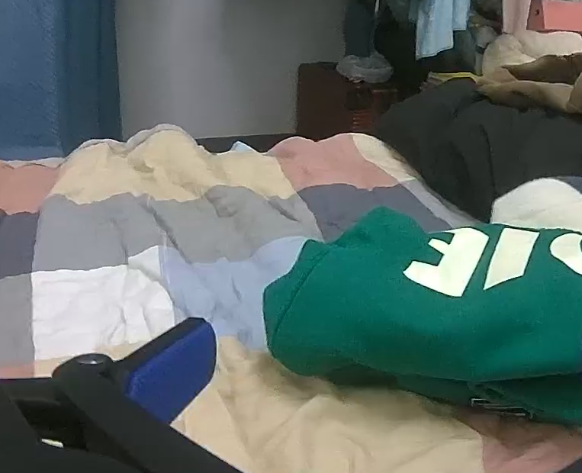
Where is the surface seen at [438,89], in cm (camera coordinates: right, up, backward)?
(26.3, 26.7, -98.6)

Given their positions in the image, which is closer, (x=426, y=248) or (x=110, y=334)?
(x=426, y=248)

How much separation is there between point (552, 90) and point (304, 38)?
1958mm

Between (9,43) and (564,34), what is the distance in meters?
1.906

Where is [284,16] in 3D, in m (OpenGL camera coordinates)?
(-0.055, 0.990, -2.460)

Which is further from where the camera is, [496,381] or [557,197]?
[557,197]

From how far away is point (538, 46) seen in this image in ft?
6.131

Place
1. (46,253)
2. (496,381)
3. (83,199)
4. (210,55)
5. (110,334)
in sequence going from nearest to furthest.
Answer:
(496,381)
(110,334)
(46,253)
(83,199)
(210,55)

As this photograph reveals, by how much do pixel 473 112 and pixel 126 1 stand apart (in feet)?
6.222

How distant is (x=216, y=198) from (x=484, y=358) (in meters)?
0.491

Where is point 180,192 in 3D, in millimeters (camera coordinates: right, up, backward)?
(-165, 63, -836)

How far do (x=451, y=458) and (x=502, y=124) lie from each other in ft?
1.808

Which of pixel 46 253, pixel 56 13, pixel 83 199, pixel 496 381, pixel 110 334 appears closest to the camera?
pixel 496 381

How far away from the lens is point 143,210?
0.778 meters

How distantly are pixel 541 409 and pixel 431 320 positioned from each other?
115mm

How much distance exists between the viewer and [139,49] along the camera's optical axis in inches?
93.41

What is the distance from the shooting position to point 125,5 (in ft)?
7.385

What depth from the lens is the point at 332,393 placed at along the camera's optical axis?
1.572ft

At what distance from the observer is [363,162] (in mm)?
956

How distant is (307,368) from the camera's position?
471mm

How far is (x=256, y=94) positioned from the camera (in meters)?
2.625

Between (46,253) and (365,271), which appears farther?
(46,253)

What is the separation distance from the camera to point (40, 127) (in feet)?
4.871
